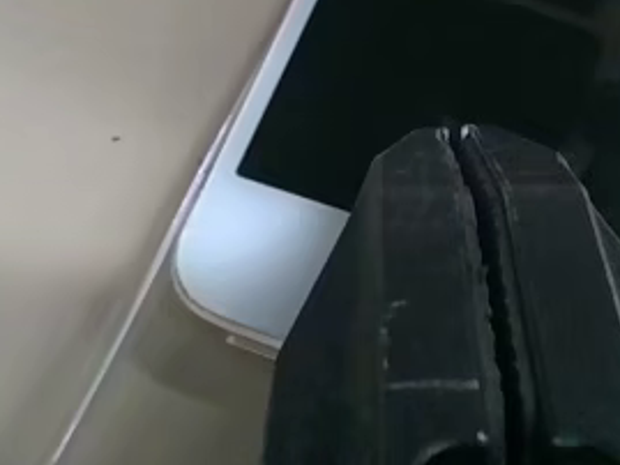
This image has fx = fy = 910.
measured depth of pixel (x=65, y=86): 118 mm
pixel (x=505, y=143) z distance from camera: 90 mm
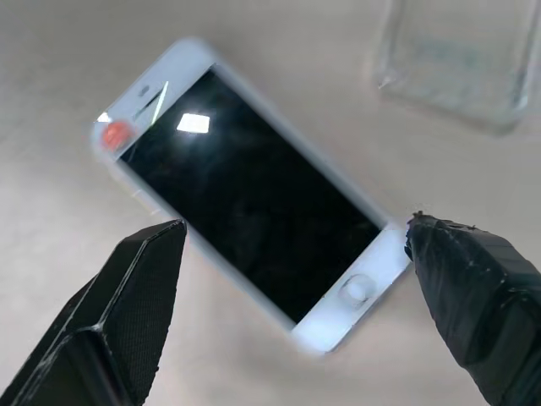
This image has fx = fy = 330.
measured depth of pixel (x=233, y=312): 113 mm
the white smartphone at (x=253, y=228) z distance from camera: 116 mm
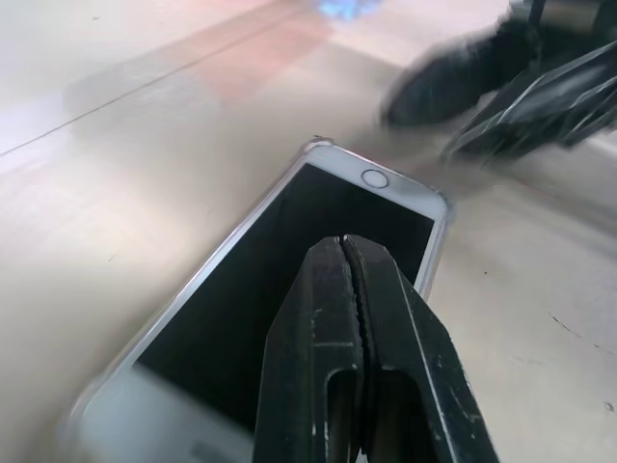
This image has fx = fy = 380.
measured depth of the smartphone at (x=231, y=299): 100 mm
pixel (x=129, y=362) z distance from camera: 85 mm
